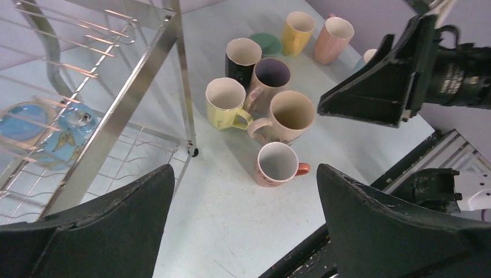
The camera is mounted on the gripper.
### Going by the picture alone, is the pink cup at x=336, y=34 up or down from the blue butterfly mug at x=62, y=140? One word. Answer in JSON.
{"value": "up"}

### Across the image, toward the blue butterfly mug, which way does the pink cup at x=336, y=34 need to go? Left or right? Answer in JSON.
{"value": "left"}

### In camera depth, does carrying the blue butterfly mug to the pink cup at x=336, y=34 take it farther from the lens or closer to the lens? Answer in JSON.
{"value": "farther"}

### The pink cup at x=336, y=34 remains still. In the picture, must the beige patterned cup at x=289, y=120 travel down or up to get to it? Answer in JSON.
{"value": "up"}

